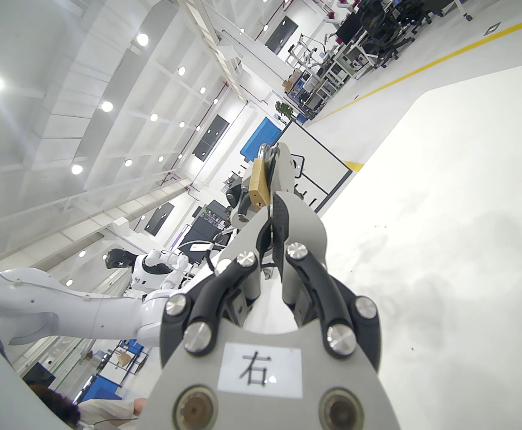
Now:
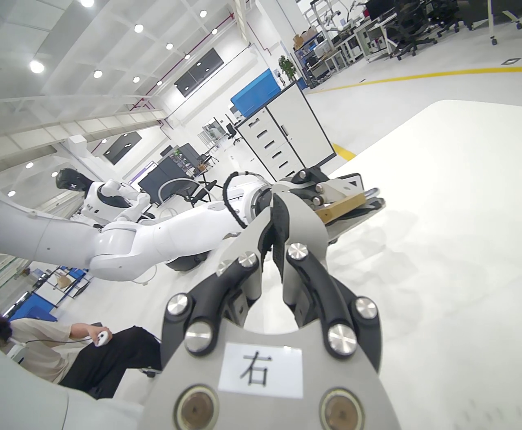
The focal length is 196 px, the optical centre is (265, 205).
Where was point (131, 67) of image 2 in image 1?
[154, 150]
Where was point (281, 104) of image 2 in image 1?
[286, 142]
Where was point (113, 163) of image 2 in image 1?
[154, 234]
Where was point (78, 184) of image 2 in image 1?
[124, 261]
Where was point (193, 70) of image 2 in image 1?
[206, 137]
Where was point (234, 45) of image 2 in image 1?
[235, 107]
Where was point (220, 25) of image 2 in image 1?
[218, 94]
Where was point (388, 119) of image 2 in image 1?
[394, 122]
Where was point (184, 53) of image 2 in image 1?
[195, 126]
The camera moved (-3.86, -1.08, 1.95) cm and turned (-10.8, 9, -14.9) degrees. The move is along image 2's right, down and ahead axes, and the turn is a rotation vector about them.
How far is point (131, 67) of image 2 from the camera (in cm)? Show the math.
Same point in image 1: (154, 150)
Lens distortion: too large to triangulate
Estimated depth ≈ 443.3 cm
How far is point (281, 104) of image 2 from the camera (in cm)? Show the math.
Same point in image 1: (286, 142)
Lens distortion: small
Corrected for the turn = (286, 142) rotated by (10.8, -9, 14.9) degrees = (277, 104)
Disparity in x = 277 - 281 = -4 px, too small to triangulate
Estimated depth ≈ 191.1 cm
